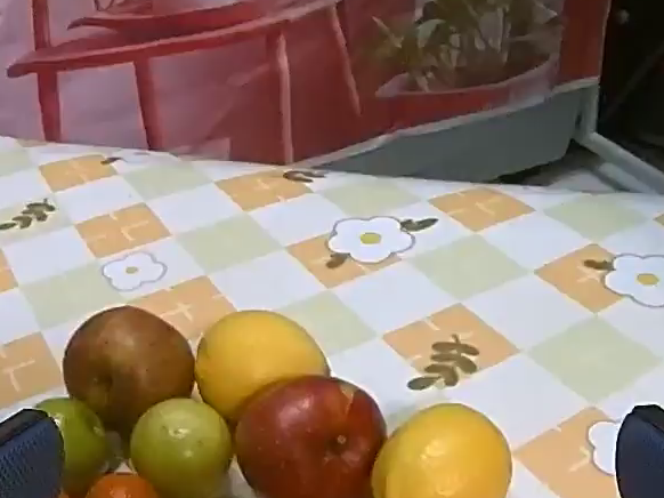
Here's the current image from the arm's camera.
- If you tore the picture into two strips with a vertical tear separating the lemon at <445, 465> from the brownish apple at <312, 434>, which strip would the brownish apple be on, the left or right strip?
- left
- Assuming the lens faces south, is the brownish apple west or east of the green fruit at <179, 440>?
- west
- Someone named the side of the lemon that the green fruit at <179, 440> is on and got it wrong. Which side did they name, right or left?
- right
